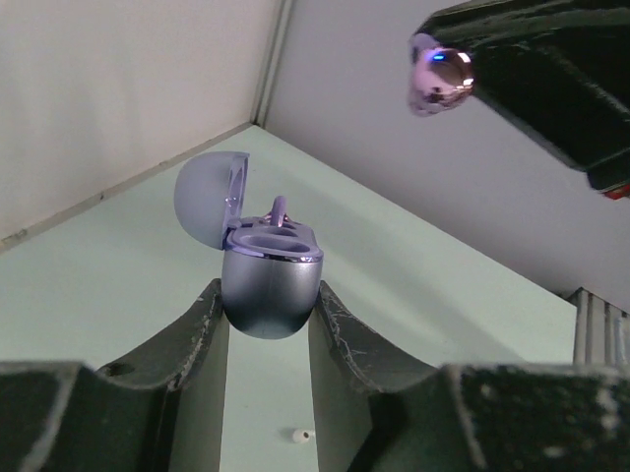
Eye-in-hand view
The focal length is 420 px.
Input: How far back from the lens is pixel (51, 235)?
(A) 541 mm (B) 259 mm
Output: A
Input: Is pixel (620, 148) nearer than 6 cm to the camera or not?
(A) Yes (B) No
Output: B
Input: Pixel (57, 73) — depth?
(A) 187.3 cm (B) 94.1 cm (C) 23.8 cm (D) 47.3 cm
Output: D
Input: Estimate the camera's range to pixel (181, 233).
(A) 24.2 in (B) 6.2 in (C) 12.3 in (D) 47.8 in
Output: A
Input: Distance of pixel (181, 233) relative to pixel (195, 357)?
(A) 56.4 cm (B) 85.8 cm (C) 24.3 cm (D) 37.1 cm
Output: A
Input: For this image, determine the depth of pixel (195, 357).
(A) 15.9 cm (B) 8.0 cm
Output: B
